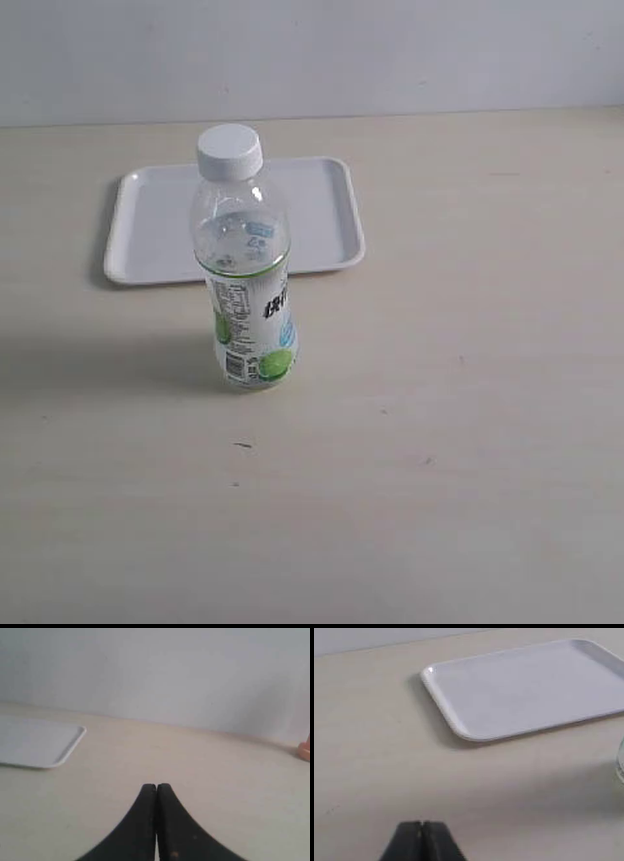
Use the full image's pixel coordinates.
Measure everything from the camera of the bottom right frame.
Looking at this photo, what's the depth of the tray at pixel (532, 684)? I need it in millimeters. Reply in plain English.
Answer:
The range from the camera to the tray at pixel (532, 684) is 552 mm.
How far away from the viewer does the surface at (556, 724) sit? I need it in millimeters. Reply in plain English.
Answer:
From the viewpoint of this photo, the surface at (556, 724) is 467 mm away.
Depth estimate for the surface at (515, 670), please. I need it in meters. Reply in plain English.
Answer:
From the lens, the surface at (515, 670) is about 0.586 m away.
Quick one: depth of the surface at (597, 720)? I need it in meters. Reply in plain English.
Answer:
The camera is separated from the surface at (597, 720) by 0.482 m.
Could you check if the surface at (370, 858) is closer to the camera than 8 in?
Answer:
no
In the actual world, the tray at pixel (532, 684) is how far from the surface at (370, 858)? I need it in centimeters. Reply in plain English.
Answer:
The distance from the tray at pixel (532, 684) to the surface at (370, 858) is 32.4 cm.
